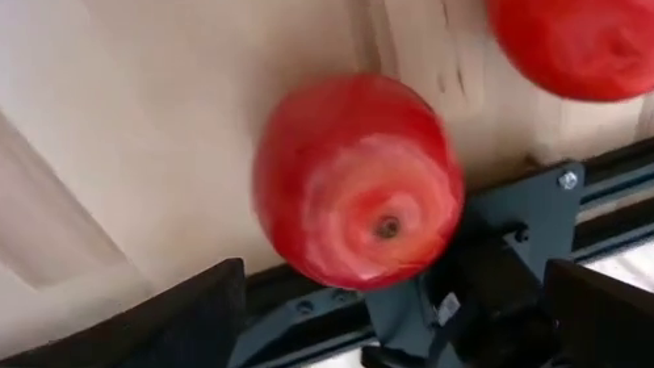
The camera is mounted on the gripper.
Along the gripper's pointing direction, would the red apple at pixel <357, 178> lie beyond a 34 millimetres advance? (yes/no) no
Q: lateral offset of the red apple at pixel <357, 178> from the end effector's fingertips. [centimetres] left: 1.1
